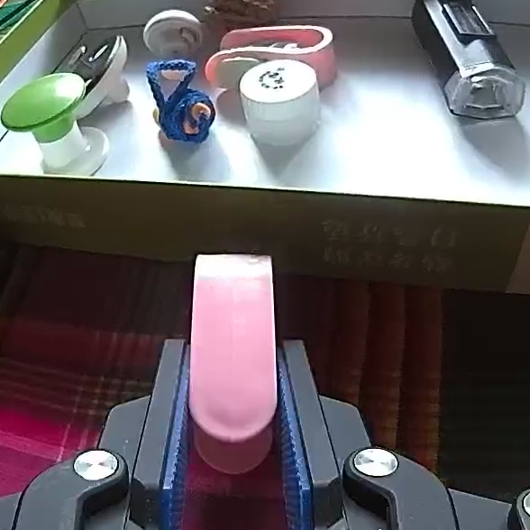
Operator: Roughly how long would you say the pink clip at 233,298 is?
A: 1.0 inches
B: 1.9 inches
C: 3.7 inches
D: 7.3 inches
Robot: B
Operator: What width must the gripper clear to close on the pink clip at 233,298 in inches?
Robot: 0.7 inches
